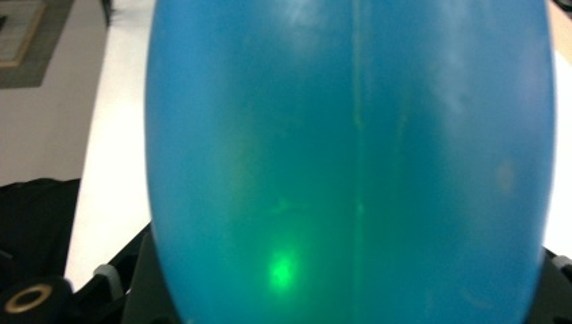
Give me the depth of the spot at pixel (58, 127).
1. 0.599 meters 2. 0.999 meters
2. 0.999 meters

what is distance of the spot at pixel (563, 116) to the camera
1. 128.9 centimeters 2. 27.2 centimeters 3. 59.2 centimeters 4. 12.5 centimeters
2. 27.2 centimeters

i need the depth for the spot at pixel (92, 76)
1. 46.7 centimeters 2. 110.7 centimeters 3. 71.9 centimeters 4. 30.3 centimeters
2. 110.7 centimeters

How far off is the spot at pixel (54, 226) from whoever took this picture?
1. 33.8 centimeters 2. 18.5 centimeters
1. 33.8 centimeters

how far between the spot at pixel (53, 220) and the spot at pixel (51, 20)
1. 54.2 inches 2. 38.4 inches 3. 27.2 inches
1. 54.2 inches

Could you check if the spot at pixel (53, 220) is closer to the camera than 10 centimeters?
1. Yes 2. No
2. No

